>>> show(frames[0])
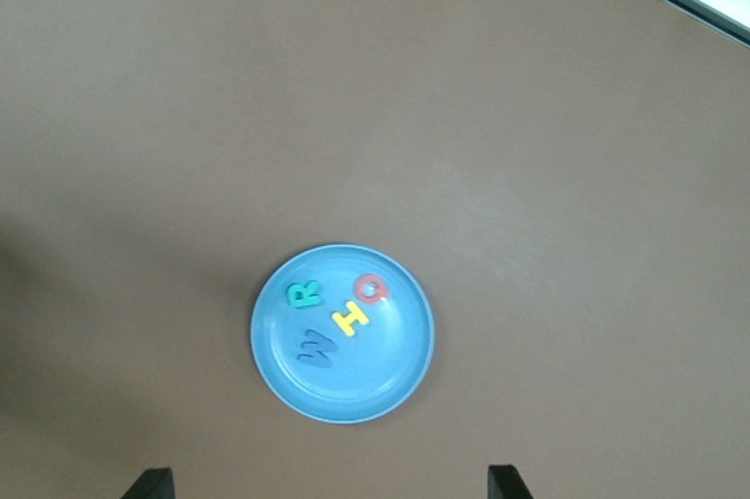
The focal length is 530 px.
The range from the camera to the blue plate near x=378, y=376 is 597 mm.
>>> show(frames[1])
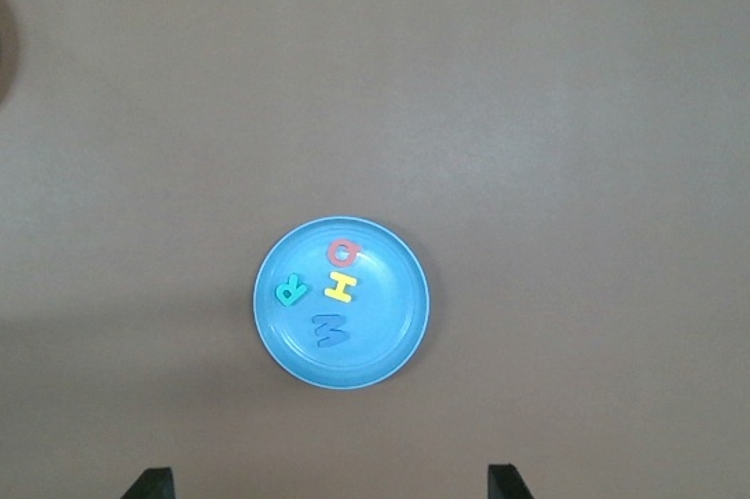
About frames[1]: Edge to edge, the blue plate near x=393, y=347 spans 199 mm.
